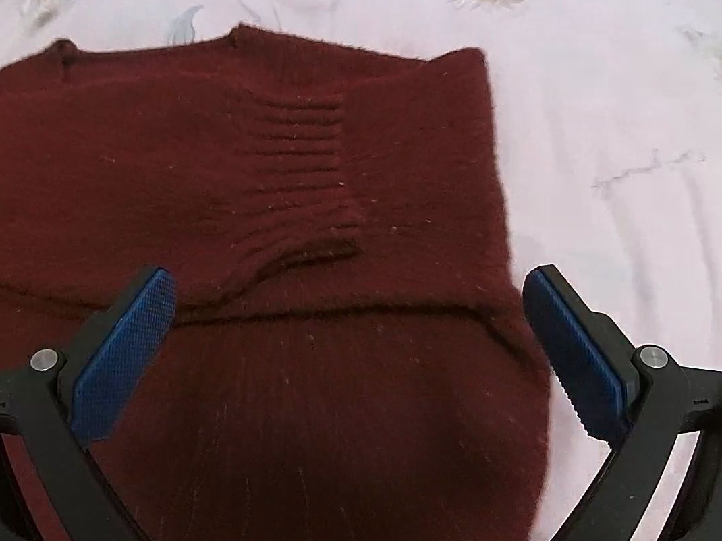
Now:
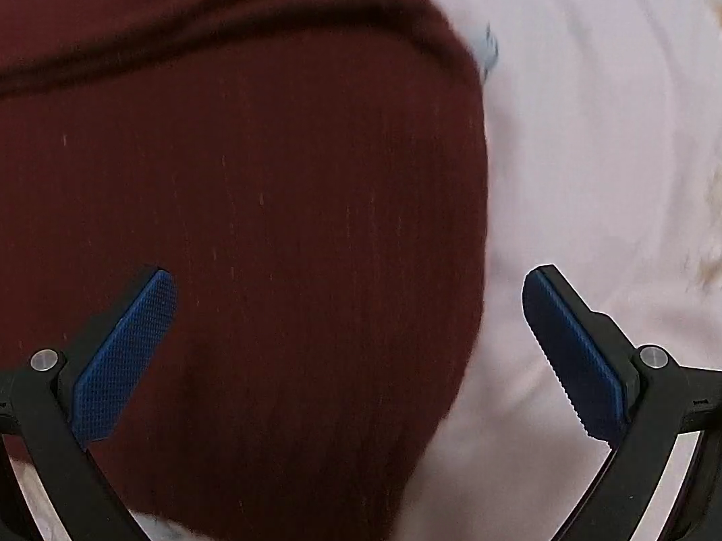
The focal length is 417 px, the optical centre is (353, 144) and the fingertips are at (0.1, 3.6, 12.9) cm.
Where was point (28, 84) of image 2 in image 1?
[27, 304]
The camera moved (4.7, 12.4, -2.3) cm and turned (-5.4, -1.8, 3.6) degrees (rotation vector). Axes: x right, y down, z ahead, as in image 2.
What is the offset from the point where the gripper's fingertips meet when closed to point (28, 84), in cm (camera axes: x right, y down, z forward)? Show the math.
Same point in image 1: (27, 304)
Lens distortion: too large to triangulate
Estimated depth: about 20.0 cm
Right of the camera: about -20.4 cm
Down from the camera: about -3.8 cm
Offset = (right, down, depth) - fingertips = (-20.4, -3.8, 20.0) - (0.1, 3.6, 12.9) = (-20.5, -7.4, 7.1) cm
Between the fingers? no
